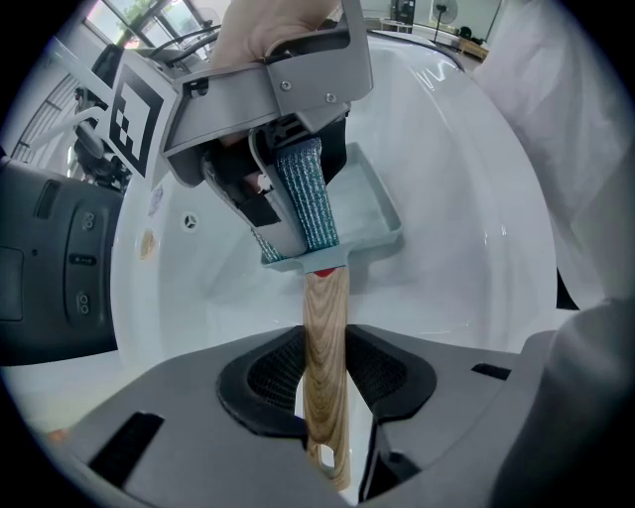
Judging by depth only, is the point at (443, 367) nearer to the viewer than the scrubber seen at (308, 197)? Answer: yes
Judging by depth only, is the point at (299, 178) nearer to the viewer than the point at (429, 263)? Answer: yes
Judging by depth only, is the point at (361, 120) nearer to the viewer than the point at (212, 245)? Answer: no
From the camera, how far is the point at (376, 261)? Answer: about 6.2 inches
